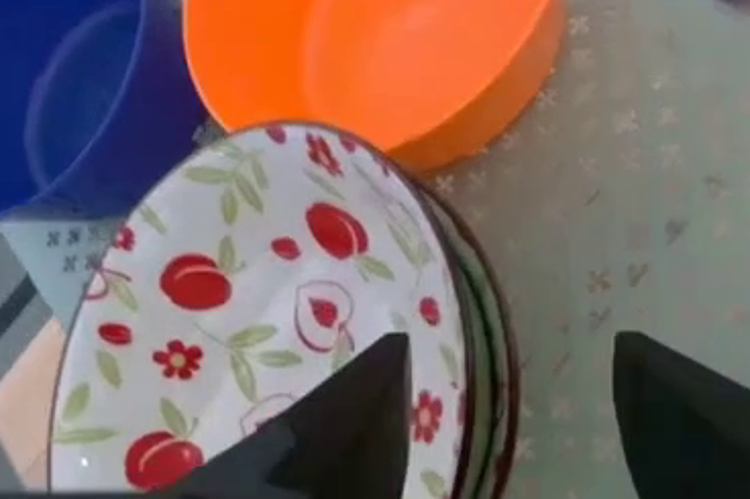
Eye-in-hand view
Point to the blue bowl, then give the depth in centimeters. x=35, y=64, 27.8 cm
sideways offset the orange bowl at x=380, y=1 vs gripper Left by 3.8 cm.
